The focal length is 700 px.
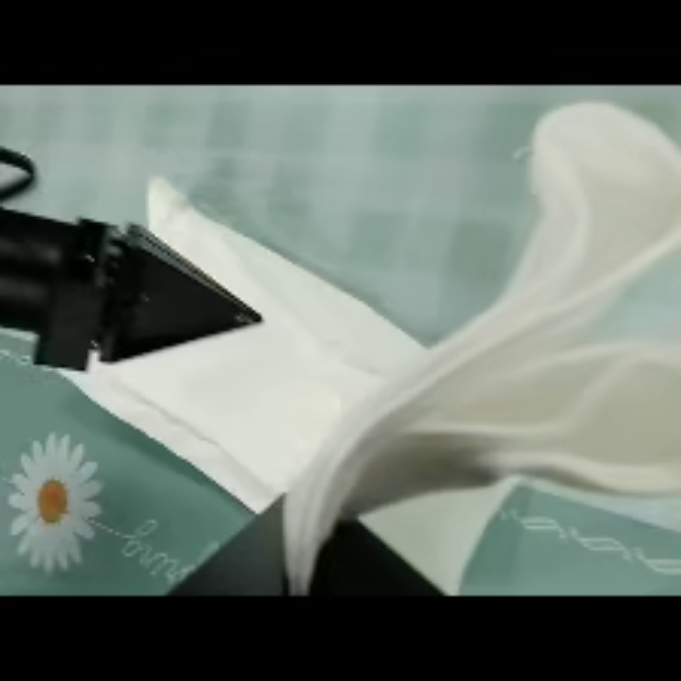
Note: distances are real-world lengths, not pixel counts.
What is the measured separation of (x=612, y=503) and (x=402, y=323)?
6.67 inches

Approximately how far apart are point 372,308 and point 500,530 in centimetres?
16.9

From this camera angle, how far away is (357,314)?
48.7 cm

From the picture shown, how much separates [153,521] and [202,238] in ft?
0.762

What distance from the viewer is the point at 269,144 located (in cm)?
54.8

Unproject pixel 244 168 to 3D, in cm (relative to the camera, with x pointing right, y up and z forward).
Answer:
(-4.1, 16.8, 55.8)

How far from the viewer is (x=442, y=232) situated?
0.466 m

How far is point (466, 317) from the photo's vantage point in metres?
0.449

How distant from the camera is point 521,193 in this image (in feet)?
1.449

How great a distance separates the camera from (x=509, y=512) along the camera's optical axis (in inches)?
16.67

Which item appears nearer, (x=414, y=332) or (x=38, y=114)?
(x=414, y=332)

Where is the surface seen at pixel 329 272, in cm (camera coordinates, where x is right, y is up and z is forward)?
(2.5, 7.7, 50.5)

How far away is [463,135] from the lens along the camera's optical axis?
1.532 ft

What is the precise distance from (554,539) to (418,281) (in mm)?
185

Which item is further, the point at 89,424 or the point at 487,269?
the point at 89,424

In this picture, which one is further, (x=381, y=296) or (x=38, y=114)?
(x=38, y=114)

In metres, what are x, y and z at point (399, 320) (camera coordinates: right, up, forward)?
(0.071, 0.039, 0.472)

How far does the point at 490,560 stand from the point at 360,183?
0.273 metres

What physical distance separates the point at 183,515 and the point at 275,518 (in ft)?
1.273

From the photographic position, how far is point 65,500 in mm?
615

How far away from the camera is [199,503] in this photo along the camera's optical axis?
54.0cm
